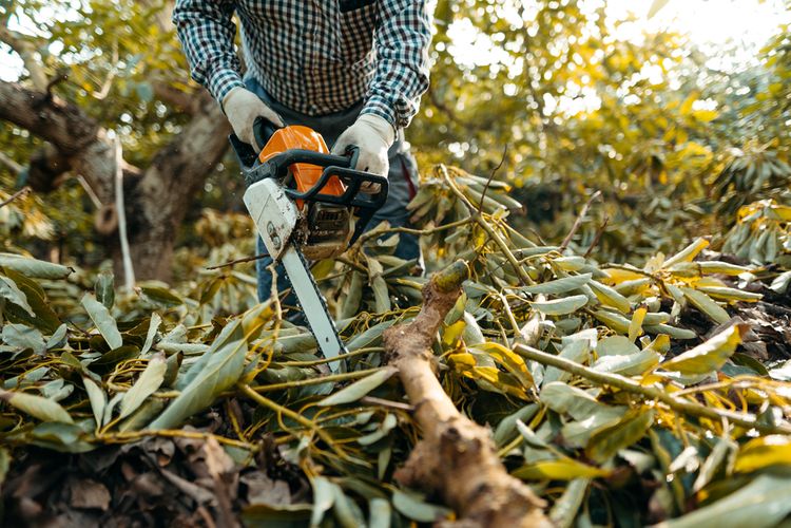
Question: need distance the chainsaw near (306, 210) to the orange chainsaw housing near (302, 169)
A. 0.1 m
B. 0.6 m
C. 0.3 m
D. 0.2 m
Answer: A.

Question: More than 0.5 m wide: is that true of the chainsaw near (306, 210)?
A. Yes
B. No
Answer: B.

